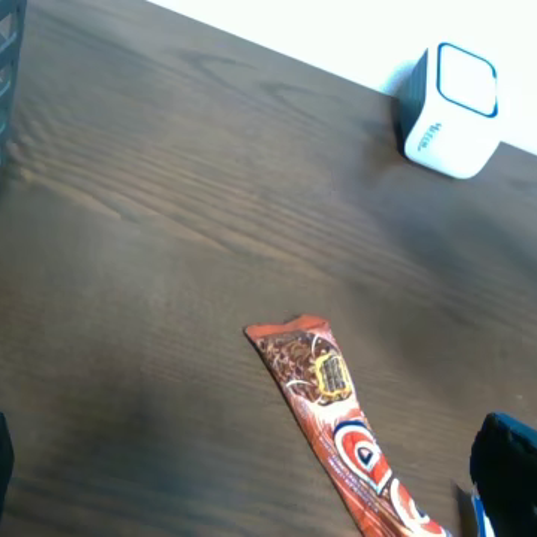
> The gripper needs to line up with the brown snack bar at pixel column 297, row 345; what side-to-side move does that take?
33 millimeters right
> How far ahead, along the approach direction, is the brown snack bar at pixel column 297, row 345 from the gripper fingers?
152 millimeters
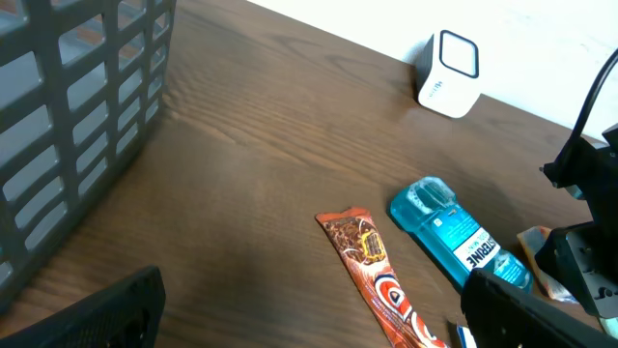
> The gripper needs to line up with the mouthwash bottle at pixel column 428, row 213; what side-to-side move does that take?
109 millimeters right
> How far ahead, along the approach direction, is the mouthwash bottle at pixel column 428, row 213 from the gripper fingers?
175 millimeters
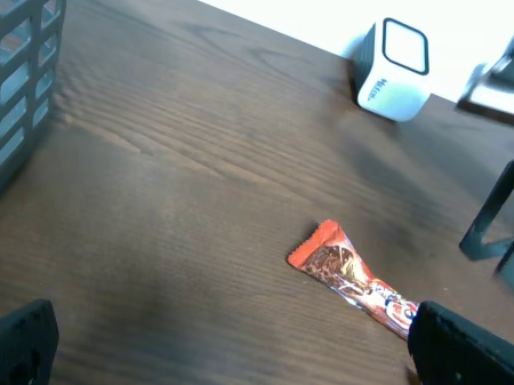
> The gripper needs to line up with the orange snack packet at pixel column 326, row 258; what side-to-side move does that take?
76 millimeters right
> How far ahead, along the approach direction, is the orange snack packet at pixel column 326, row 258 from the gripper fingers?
169 millimeters
